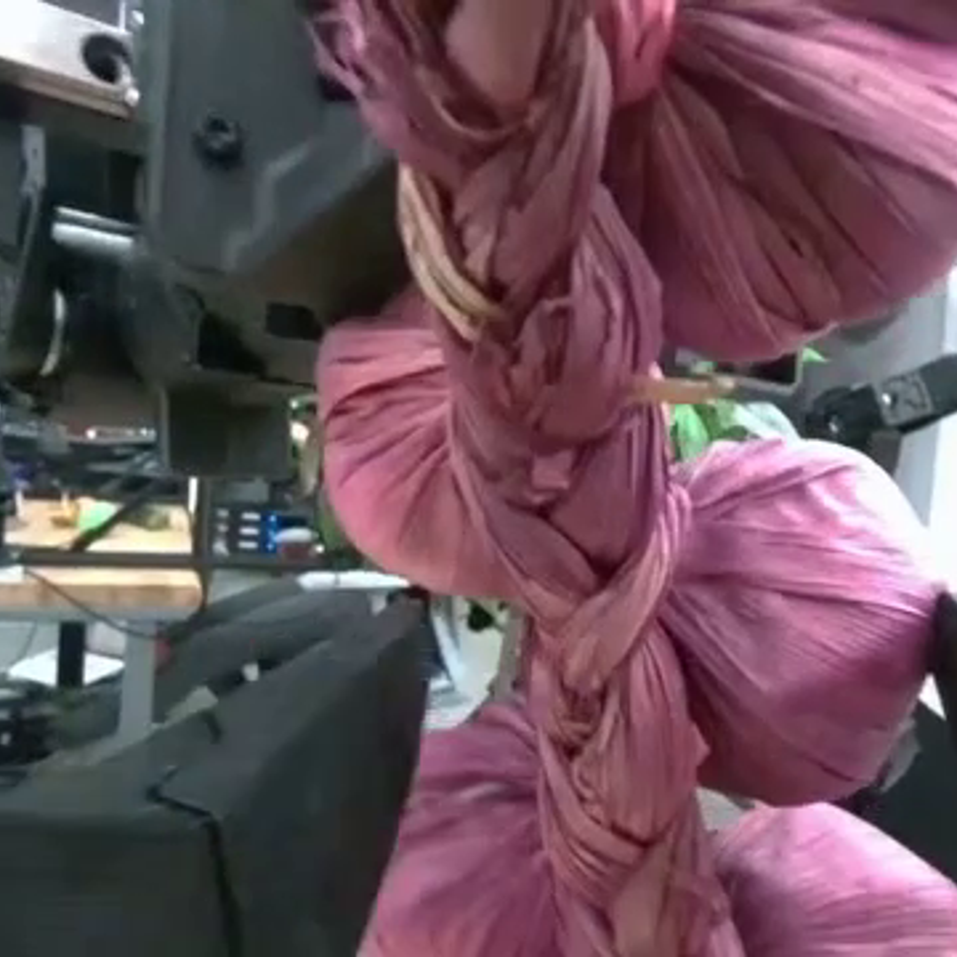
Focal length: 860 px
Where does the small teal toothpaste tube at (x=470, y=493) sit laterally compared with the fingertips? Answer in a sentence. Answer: I don't see any small teal toothpaste tube in this image.
Locate the braid and estimate the distance from the camera (inches). Answer: (x=618, y=586), 3.6 inches
